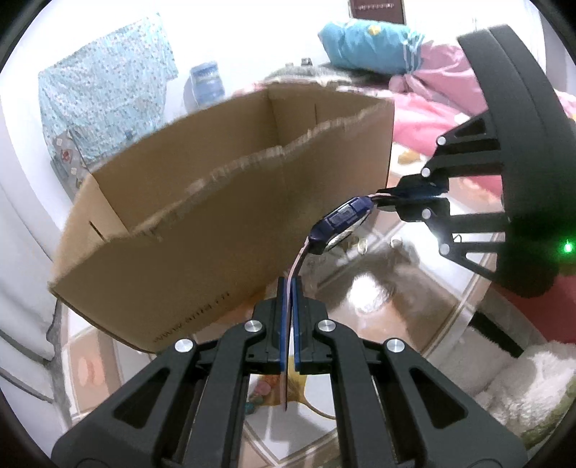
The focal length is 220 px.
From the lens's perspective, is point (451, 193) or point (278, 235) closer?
point (278, 235)

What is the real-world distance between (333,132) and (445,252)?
0.12 meters

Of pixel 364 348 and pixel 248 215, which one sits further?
pixel 248 215

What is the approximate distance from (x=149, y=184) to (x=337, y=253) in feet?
0.94

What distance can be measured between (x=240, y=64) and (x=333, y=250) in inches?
85.26

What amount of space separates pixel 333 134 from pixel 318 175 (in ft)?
0.11

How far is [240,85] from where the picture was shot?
1.76 metres

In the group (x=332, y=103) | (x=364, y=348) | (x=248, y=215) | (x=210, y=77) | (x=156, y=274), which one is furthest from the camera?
(x=210, y=77)

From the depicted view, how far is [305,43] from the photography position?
180.2 centimetres

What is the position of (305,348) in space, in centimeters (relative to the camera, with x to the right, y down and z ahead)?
(0.5, 4.2, 7.0)

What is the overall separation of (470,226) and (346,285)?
0.11 meters

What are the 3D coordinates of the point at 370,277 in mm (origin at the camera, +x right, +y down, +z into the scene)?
(71, 42, 181)

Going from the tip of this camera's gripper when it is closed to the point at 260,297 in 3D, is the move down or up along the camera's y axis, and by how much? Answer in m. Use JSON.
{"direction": "down", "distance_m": 0.024}

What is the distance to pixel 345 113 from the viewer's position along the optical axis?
0.757ft

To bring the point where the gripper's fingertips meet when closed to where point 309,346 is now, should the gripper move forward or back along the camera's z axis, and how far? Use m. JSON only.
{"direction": "back", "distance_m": 0.060}

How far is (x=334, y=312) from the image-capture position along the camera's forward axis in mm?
164

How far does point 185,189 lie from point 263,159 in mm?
253

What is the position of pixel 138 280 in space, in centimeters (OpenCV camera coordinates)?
(-8.7, 3.0, 10.3)

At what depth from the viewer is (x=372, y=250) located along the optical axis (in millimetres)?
201

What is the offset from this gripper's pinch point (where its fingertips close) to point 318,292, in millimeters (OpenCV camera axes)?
(25, 18, 49)

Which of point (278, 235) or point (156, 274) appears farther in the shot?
point (278, 235)

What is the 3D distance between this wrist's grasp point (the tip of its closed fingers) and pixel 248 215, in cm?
5.1

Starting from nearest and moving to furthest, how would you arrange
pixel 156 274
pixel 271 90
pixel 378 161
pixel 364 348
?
1. pixel 364 348
2. pixel 156 274
3. pixel 378 161
4. pixel 271 90

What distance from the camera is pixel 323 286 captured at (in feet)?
0.60

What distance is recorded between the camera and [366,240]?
0.21 metres

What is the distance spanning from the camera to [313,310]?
0.09 m

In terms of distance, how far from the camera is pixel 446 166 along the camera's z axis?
0.12 metres
